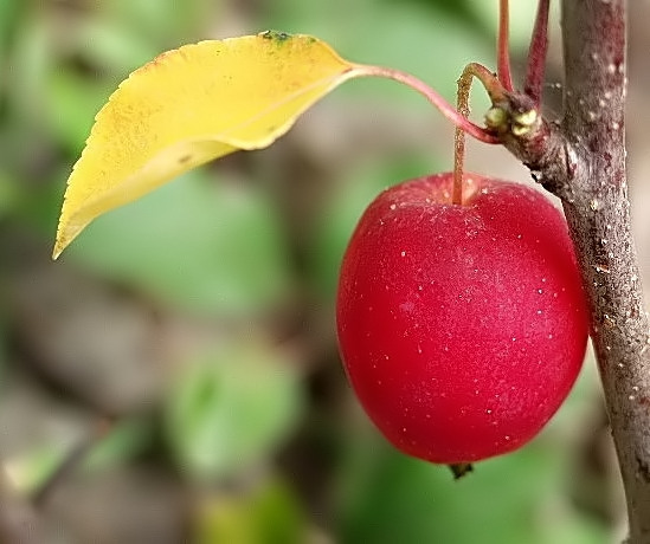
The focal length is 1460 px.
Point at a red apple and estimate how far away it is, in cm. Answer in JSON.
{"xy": [462, 317], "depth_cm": 15.4}
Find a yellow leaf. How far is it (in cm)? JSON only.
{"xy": [193, 115], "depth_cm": 14.5}
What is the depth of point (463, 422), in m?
0.159
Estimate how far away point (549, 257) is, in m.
0.158
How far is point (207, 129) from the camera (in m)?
0.144
